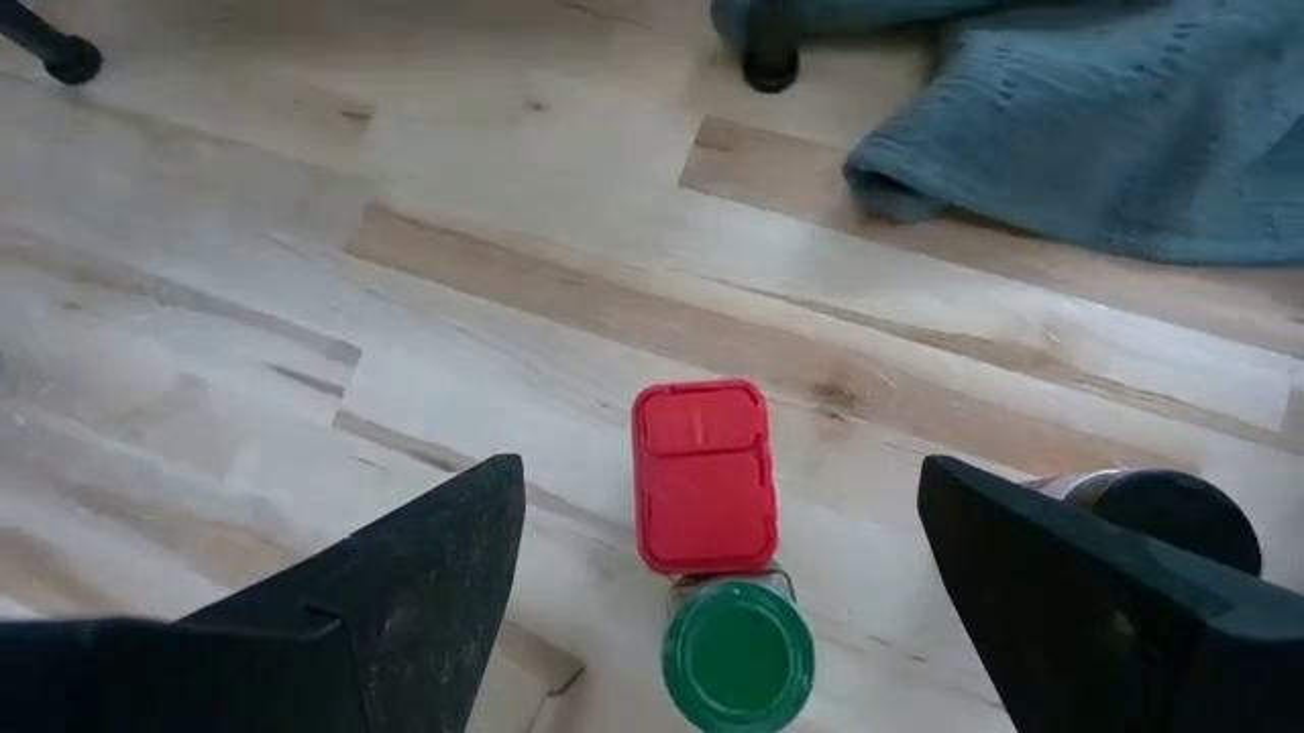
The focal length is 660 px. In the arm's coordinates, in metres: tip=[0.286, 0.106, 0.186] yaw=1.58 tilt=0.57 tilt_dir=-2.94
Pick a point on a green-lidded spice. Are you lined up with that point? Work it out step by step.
Green-lidded spice: at (736, 652)
Where the gripper would land: (739, 494)
Offset right in the picture ≈ -0.001 m
Offset up in the picture ≈ -0.045 m
Picture right, in the arm's axes = (cos(yaw), sin(yaw)) = (cos(1.58), sin(1.58)) = (-0.009, 1.000)
Picture up, in the arm's axes = (-sin(yaw), cos(yaw)) = (-1.000, -0.009)
Move = offset right * picture right + offset up * picture up = -0.001 * (-0.009, 1.000) + (-0.045) * (-1.000, -0.009) = (0.045, -0.001) m
Target = tip + move = (0.286, 0.106) + (0.045, -0.001) = (0.331, 0.105) m
Distance to move = sqrt(0.045^2 + (-0.001)^2) = 0.045 m
Lined up (within 0.02 m)? 0.045 >= 0.02, so no
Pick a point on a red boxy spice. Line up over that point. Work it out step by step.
Red boxy spice: at (701, 473)
Where the gripper would land: (739, 494)
Offset right in the picture ≈ -0.013 m
Offset up in the picture ≈ 0.008 m
Picture right, in the arm's axes = (cos(yaw), sin(yaw)) = (cos(1.58), sin(1.58)) = (-0.009, 1.000)
Picture up, in the arm's axes = (-sin(yaw), cos(yaw)) = (-1.000, -0.009)
Move = offset right * picture right + offset up * picture up = -0.013 * (-0.009, 1.000) + 0.008 * (-1.000, -0.009) = (-0.008, -0.013) m
Target = tip + move = (0.286, 0.106) + (-0.008, -0.013) = (0.278, 0.093) m
Distance to move = sqrt((-0.008)^2 + (-0.013)^2) = 0.015 m
Already lined up (within 0.02 m)? 0.015 < 0.02, so yes
